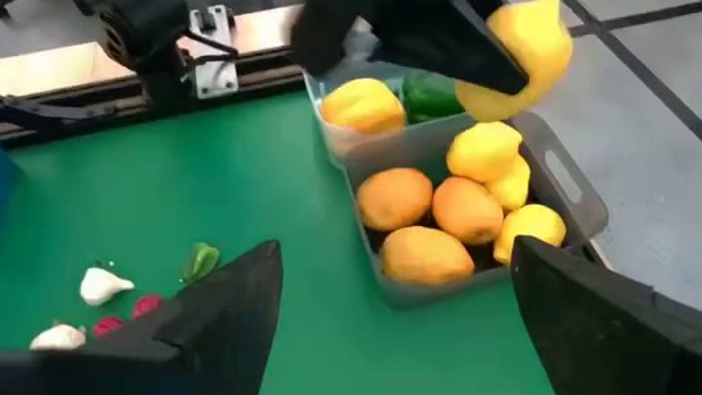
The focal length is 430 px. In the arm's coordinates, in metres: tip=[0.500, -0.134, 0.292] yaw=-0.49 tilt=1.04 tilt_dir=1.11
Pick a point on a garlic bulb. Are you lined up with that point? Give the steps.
Garlic bulb: pixel (101, 283)
Where the gripper would land if lowered straight down: below the image
Error right in the image ≈ -0.248 m
Error up in the image ≈ 0.123 m
Image right, in the arm's axes = (cos(yaw), sin(yaw)) = (cos(-0.49), sin(-0.49)) = (0.882, -0.471)
Image up, in the arm's axes = (-sin(yaw), cos(yaw)) = (0.471, 0.882)
Move = error right × image right + error up × image up = -0.248 × (0.882, -0.471) + 0.123 × (0.471, 0.882) = (-0.161, 0.225) m
Goal = tip + move = (0.500, -0.134) + (-0.161, 0.225) = (0.339, 0.091) m
Length of the move = √((-0.161)² + 0.225²) = 0.277 m
Lined up (within 0.02 m)? 0.277 ≥ 0.02, so no
